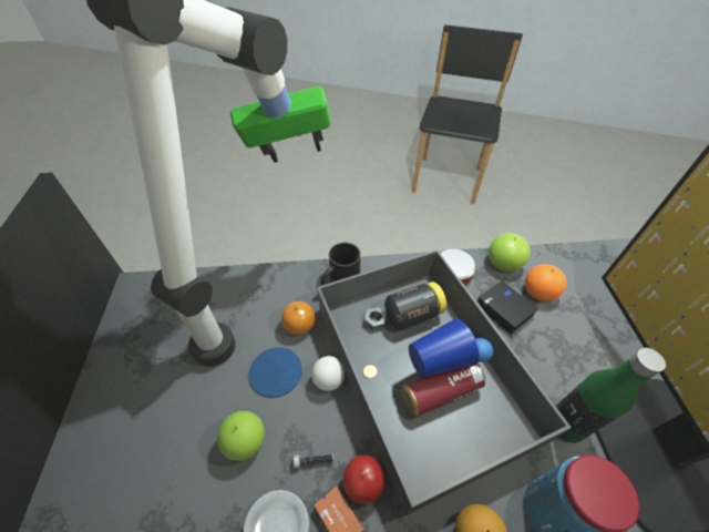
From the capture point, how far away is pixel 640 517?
21.08 inches

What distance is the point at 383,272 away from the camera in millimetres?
754

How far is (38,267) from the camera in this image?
0.596m

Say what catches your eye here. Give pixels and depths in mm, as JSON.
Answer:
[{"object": "bottle", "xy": [607, 395], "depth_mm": 500}, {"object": "ball", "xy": [328, 374], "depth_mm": 624}, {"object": "box", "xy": [337, 513], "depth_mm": 526}]

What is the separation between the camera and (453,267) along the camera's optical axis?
2.621ft

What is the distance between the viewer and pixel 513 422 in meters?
0.625

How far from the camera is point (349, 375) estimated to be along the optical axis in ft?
2.140

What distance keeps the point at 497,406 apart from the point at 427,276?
0.294 meters

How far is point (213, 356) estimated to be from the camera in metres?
0.664

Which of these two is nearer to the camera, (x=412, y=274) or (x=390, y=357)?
(x=390, y=357)

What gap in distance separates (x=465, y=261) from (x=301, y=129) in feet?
1.440

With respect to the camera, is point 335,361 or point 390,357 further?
point 390,357

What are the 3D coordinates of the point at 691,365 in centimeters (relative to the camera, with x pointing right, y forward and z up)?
(47.1, 53.0, -13.8)

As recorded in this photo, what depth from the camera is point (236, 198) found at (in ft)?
7.967

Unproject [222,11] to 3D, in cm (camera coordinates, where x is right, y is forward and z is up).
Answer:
(-13.9, 39.8, 26.7)

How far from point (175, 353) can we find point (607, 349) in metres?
0.810

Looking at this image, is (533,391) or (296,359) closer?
(533,391)

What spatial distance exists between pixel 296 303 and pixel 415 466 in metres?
0.339
